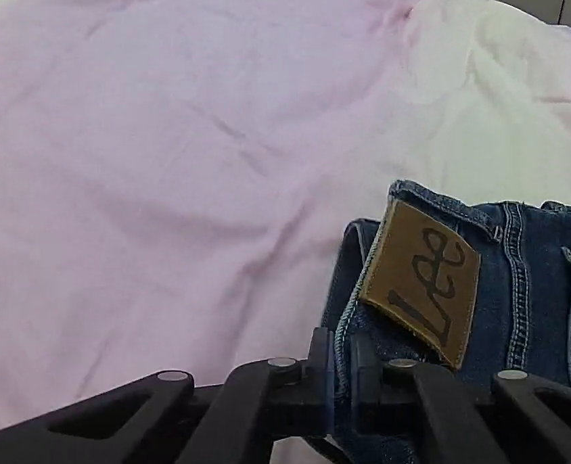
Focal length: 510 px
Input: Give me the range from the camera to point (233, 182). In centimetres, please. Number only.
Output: 32.2
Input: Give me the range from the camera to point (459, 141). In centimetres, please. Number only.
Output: 39.8
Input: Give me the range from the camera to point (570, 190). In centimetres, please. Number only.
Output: 35.4
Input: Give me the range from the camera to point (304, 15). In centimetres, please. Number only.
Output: 47.3
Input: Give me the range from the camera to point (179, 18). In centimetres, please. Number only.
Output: 41.6
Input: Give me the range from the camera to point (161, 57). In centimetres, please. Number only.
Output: 37.4
